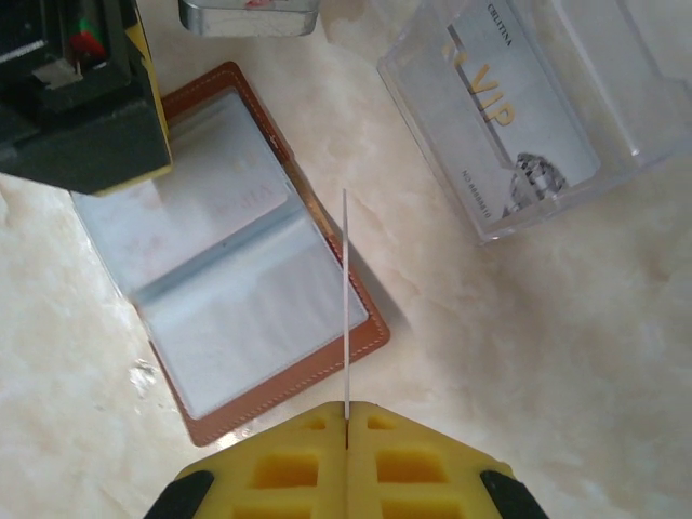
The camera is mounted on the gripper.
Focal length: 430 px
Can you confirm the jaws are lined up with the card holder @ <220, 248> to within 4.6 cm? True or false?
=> False.
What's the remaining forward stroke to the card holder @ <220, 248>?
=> The card holder @ <220, 248> is 11.8 cm ahead.
